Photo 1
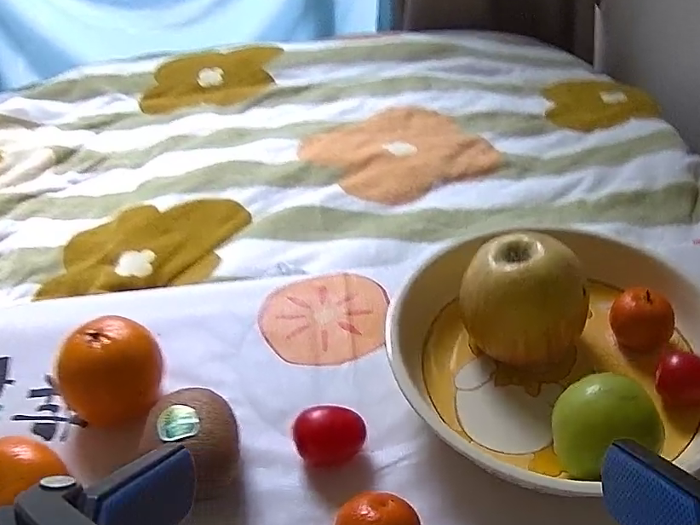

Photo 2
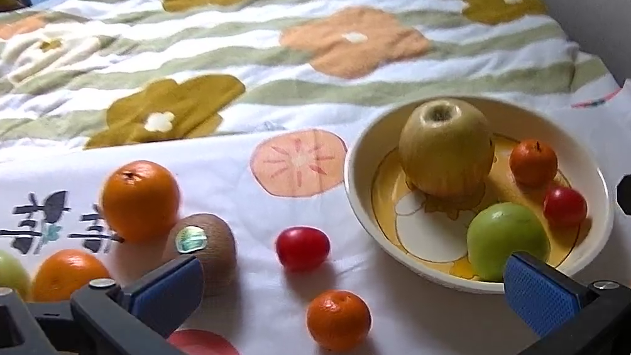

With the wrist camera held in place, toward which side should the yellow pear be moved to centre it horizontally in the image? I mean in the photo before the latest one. left
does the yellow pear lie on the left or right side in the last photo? right
